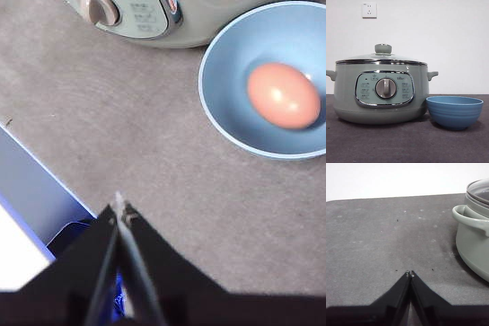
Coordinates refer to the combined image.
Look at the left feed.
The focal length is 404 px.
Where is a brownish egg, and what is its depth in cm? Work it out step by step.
Location: (284, 95)
Edge pixels: (255, 67), (311, 123)
Size in the image = sqrt((311 - 255)**2 + (123 - 67)**2) = 79 px
Actual size ~ 5.9 cm
Distance = focal length * actual size / size in the image = 404 * 5.9 / 79 = 30.2 cm
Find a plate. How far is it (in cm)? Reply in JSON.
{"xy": [225, 106], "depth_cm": 32.0}
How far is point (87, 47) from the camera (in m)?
0.413
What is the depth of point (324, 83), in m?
0.319
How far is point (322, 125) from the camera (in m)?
0.304
